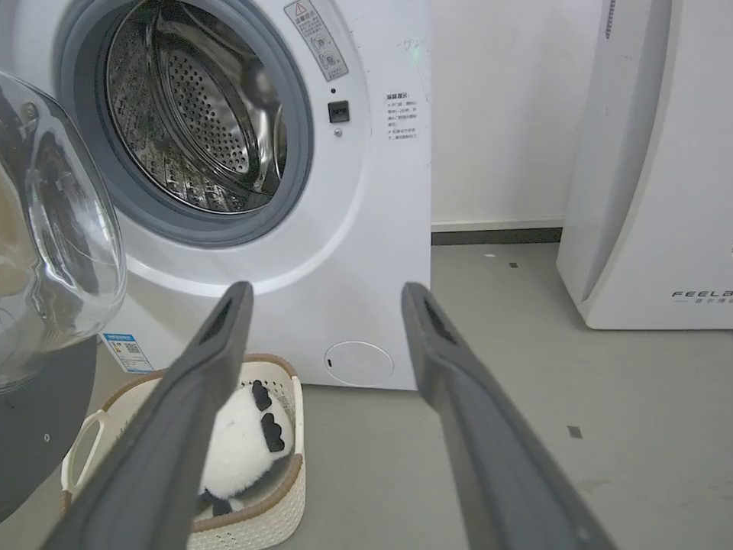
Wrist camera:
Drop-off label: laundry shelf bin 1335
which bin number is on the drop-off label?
Bin 1335
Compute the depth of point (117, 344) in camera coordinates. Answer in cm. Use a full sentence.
Seen from the camera, point (117, 344) lies at a depth of 66.7 centimeters.
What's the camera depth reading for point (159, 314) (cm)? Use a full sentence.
Relative to the camera, point (159, 314) sits at a depth of 60.2 centimeters.
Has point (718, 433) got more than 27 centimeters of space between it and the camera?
Yes
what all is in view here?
A front-loading washing machine, a basket with a white and black fluffy item in it, part of another white unit on the right, and the gripper fingers over a grey floor.
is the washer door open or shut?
The washer door is open, swung out to the left.
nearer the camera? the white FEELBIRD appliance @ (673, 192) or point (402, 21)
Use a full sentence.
Looking at the white FEELBIRD appliance @ (673, 192) and point (402, 21), what sits nearer the lens is point (402, 21).
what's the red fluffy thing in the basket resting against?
It's not red, it's white with black parts, and it's against the basket's side.
